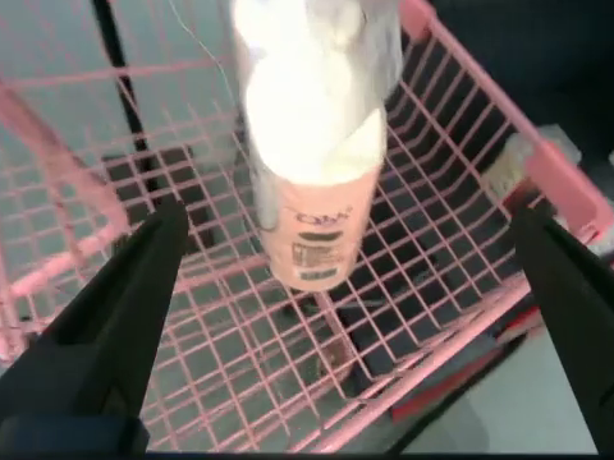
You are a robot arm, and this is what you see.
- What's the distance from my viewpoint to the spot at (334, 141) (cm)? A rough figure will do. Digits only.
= 20
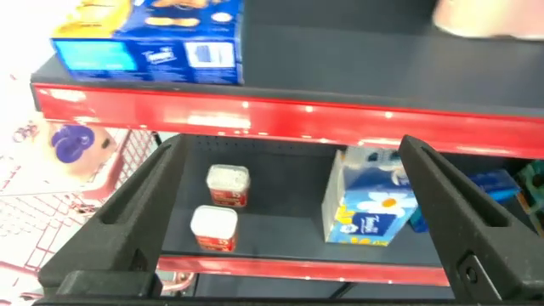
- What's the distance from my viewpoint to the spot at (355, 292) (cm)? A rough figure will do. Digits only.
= 91
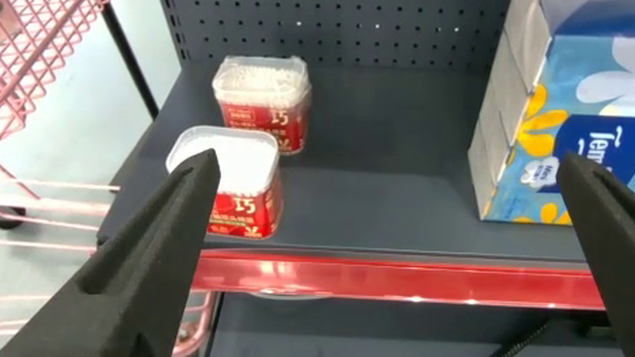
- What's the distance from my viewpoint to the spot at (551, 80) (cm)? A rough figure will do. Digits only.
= 29
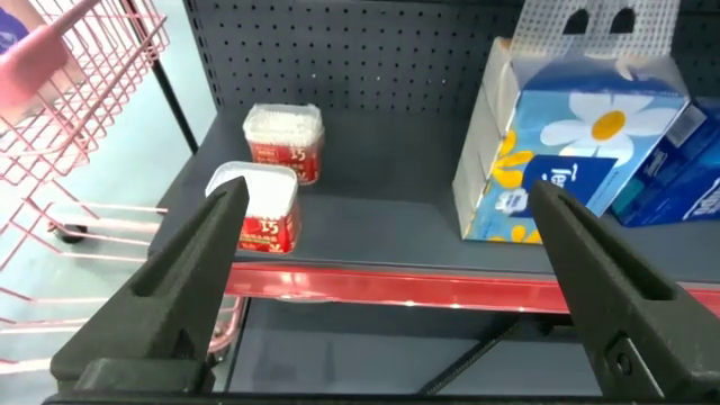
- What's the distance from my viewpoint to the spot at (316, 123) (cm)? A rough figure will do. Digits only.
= 44
